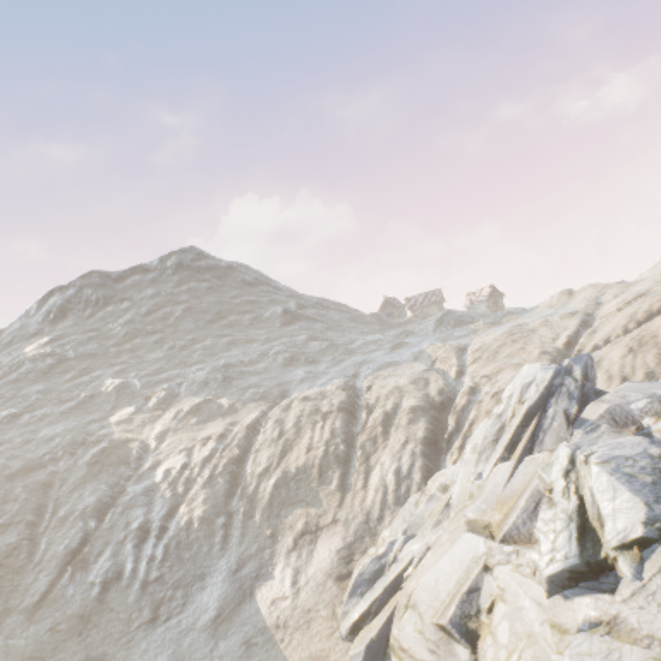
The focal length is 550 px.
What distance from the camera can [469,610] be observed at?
20.7 meters

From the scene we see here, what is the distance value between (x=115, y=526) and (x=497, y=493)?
28026mm

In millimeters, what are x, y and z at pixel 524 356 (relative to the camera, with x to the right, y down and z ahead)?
(15194, 2551, 45957)

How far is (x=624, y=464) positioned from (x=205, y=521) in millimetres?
27599

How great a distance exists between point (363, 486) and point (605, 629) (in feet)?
71.9

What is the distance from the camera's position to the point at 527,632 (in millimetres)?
18026

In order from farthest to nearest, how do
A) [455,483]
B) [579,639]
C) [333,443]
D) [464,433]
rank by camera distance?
[333,443]
[464,433]
[455,483]
[579,639]

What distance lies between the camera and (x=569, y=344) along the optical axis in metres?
45.8

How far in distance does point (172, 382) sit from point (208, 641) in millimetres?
46608

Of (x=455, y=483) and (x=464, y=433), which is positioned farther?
(x=464, y=433)

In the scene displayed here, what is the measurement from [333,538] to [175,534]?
11.5 m

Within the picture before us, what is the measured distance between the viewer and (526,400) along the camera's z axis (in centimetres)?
2691

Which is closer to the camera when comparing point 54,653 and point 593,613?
point 593,613

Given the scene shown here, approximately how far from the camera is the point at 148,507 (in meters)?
40.1

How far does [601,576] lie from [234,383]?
170ft

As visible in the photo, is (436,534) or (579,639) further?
(436,534)

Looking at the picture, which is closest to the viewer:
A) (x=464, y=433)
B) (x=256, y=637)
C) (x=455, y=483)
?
(x=256, y=637)

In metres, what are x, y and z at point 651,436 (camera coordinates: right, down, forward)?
(11.09, 3.95, 20.25)

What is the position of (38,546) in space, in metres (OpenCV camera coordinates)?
(-22.18, 16.55, 37.72)

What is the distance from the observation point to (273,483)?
39431mm

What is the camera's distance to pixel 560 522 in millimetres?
18970

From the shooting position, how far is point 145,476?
44.5m

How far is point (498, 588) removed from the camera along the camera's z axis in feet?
66.7
